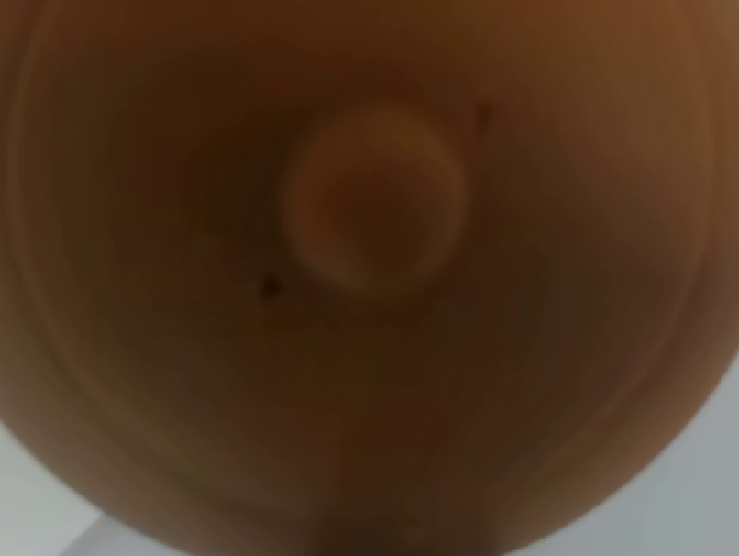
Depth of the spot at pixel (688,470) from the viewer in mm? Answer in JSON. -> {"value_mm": 522}
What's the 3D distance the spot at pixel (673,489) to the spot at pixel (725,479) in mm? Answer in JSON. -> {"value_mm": 23}
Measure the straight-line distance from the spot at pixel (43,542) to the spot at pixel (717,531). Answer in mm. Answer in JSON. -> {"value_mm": 318}
